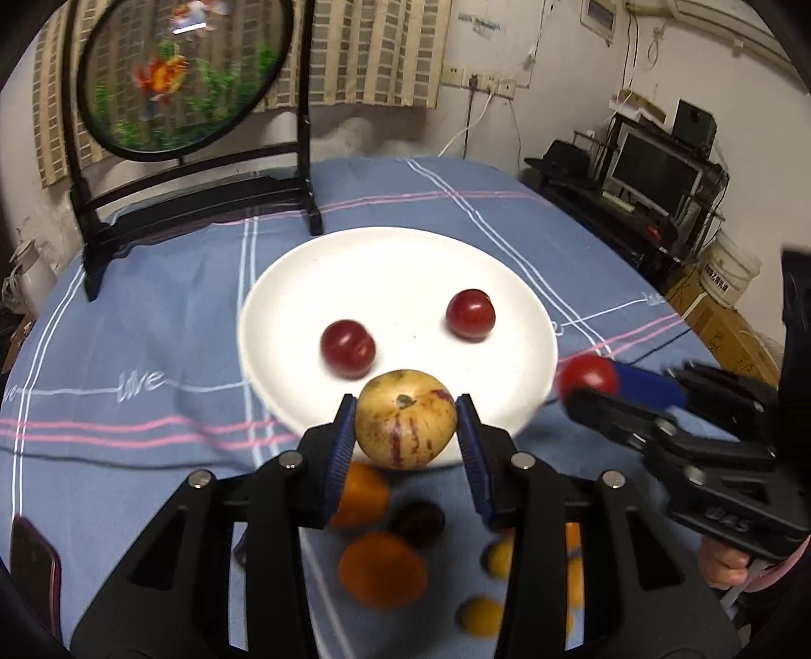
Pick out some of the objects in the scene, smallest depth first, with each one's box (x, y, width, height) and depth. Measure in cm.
small yellow fruit: [355, 370, 102, 99]; 10.3 cm
orange fruit: [338, 532, 90, 78]; 10.7 cm
small yellow fruit: [485, 537, 29, 43]; 12.9 cm
orange fruit: [330, 462, 60, 67]; 13.8 cm
dark purple fruit: [389, 501, 57, 47]; 14.2 cm
white plate: [238, 228, 319, 207]; 30.2 cm

